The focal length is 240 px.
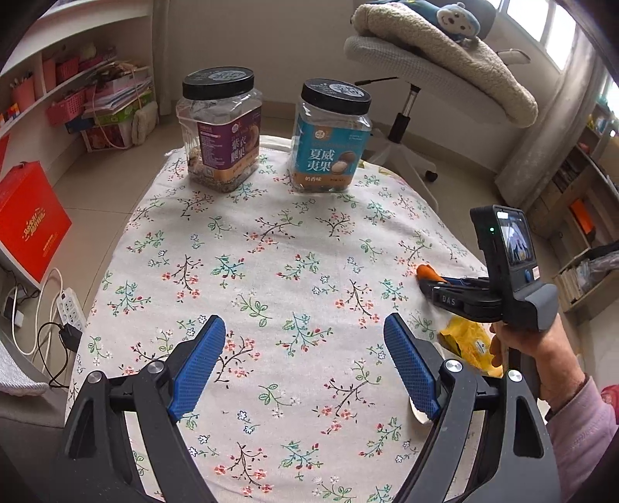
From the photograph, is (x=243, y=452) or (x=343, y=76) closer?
(x=243, y=452)

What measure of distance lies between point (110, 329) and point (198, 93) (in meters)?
0.284

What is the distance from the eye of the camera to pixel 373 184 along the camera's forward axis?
1.296ft

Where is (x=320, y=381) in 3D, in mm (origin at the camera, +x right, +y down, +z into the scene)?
(15, 121, 209)

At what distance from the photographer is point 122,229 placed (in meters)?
0.566

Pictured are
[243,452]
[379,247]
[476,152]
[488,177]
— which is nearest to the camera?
[243,452]

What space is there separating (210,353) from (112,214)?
31.15 inches

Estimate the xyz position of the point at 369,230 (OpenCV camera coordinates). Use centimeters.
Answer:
(9.2, -3.7, 33.0)

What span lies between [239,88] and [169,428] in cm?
30.1

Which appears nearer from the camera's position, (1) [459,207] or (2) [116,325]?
(2) [116,325]

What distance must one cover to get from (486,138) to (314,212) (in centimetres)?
141.2

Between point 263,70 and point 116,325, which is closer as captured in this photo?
point 116,325

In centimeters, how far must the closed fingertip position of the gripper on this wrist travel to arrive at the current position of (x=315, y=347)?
11.5

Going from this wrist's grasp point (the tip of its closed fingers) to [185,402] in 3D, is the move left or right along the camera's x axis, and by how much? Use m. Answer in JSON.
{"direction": "left", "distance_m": 0.042}

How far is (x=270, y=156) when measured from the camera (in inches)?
15.30

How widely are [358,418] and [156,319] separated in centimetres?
23.2

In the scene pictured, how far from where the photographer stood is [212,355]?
0.317ft

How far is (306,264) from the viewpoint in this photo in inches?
11.20

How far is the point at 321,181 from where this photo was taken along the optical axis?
1.112ft

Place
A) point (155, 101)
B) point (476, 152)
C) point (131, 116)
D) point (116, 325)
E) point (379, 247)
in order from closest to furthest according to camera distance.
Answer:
point (116, 325) < point (379, 247) < point (131, 116) < point (155, 101) < point (476, 152)

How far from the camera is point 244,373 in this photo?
0.201 m

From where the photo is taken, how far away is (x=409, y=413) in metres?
0.197

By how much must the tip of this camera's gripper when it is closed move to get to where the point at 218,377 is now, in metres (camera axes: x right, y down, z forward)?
(-0.082, 0.079, 0.064)

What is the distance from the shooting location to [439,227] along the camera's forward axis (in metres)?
0.419

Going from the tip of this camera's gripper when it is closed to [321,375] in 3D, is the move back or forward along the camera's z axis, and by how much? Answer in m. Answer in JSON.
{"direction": "forward", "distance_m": 0.083}

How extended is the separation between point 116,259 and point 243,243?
0.174 meters

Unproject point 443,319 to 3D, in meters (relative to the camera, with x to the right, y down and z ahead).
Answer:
(0.182, 0.084, 0.269)
